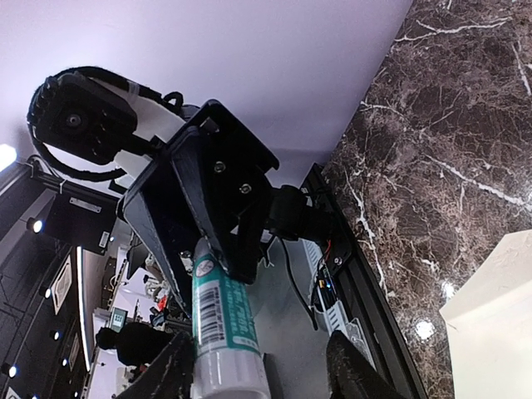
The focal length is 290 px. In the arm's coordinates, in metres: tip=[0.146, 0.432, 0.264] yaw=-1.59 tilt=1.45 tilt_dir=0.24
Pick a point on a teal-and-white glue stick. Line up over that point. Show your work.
Teal-and-white glue stick: at (229, 366)
Spot straight below the gripper: (259, 344)
Error right in the image ~ 0.010 m (as if seen from straight overhead; perspective puts the point's pixel left of the landing spot)
Error up in the image ~ -0.013 m
Image right, in the arm's axes = (cos(yaw), sin(yaw)) = (cos(-1.59), sin(-1.59)) = (-0.019, -1.000)
Image up, in the arm's axes = (-sin(yaw), cos(yaw)) = (1.000, -0.019)
Move = error right * image right + error up * image up = 0.010 * (-0.019, -1.000) + (-0.013) * (1.000, -0.019) = (-0.013, -0.010) m
New position = tip + move = (0.146, 0.432) + (-0.013, -0.010) = (0.133, 0.422) m
Distance to move = sqrt((-0.013)**2 + (-0.010)**2) = 0.016 m
Lined up to begin with (within 0.02 m)? 0.016 < 0.02, so yes
